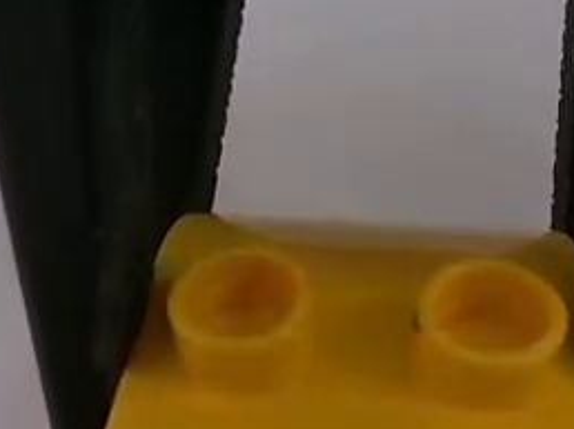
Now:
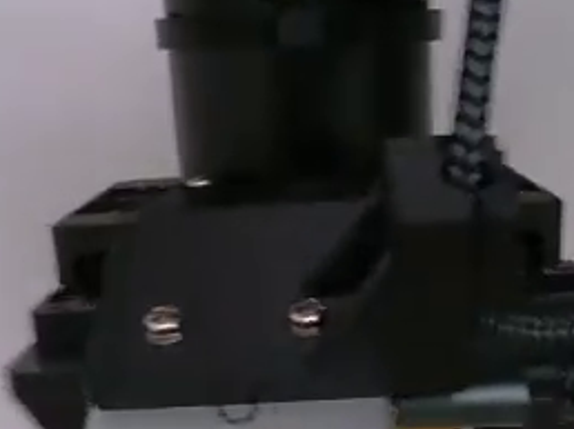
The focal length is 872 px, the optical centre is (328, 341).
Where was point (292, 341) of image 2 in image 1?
moved
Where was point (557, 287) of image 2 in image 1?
moved
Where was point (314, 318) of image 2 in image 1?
moved
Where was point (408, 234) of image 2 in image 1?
moved
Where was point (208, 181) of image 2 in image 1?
moved
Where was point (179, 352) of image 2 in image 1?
moved
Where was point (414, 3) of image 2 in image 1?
moved
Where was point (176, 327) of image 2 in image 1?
moved
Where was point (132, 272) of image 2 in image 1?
moved
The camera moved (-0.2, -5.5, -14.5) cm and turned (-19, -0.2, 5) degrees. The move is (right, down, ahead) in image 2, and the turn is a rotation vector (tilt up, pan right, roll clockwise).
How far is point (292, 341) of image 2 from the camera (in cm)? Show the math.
Match in image 1: it moved, so can't triangulate
Depth ≈ 12.3 cm
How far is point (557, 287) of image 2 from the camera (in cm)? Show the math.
Match in image 1: it moved, so can't triangulate
Depth ≈ 17.0 cm
